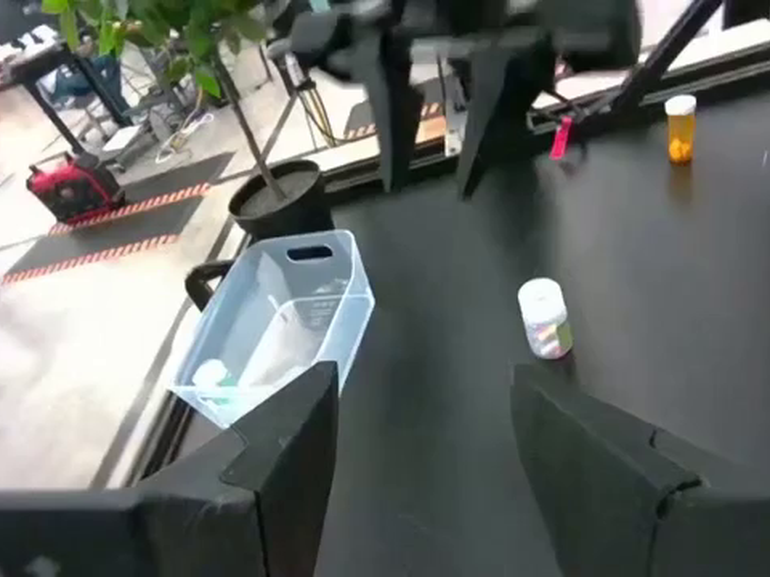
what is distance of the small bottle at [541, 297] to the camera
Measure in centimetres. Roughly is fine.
40 centimetres
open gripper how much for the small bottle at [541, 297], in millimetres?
32 millimetres
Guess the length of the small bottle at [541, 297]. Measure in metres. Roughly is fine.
0.07 metres
